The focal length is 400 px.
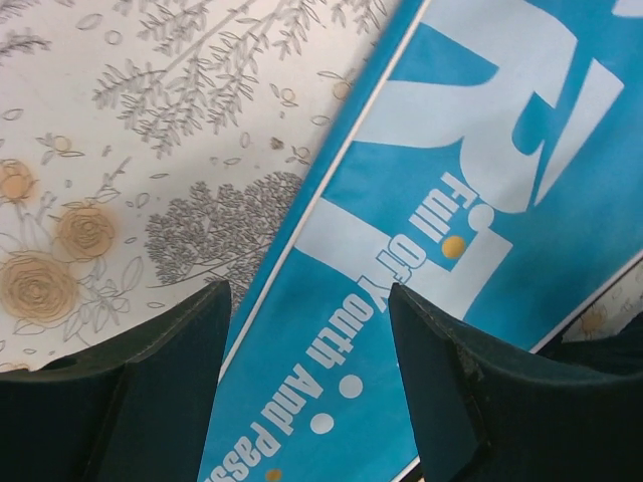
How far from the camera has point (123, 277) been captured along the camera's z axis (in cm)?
20.6

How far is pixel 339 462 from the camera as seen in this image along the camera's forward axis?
0.752 feet

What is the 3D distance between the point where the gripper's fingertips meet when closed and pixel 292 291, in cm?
6.4

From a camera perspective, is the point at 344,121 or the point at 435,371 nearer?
the point at 435,371

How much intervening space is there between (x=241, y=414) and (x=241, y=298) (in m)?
0.067

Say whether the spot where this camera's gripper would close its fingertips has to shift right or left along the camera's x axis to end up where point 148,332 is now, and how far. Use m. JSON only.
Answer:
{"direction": "left", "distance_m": 0.038}

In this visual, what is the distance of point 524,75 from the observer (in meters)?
0.193

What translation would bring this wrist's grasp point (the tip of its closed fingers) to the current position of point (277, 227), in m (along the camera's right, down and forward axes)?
(-0.017, -0.027, 0.059)

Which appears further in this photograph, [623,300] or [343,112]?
[623,300]

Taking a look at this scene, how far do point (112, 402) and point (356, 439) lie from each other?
0.633ft

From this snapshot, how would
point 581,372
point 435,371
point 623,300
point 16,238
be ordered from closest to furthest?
point 581,372 → point 435,371 → point 16,238 → point 623,300

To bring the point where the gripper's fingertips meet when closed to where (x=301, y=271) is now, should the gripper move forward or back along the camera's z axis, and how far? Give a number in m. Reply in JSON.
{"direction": "forward", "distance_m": 0.061}

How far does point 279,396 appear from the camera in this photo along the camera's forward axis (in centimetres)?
22.1

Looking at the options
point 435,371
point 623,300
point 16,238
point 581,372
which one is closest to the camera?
point 581,372

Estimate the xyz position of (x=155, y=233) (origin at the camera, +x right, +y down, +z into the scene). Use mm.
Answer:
(-81, -6, 202)

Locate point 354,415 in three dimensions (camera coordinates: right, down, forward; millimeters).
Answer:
(23, 97, 223)

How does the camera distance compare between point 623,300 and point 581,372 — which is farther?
point 623,300

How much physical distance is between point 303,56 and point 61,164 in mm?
128

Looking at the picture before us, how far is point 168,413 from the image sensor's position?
0.289ft

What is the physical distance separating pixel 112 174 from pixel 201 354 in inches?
4.81

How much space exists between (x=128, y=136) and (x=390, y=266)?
14.7 cm

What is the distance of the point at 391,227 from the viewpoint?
0.206 metres

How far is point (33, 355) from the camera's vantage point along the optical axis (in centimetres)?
21.1

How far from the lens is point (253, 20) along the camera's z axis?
0.182 metres

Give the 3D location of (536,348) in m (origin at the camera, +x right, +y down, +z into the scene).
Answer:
(0.128, 0.060, 0.225)

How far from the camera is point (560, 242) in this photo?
0.210 metres

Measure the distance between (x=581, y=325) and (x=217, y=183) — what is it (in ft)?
0.781
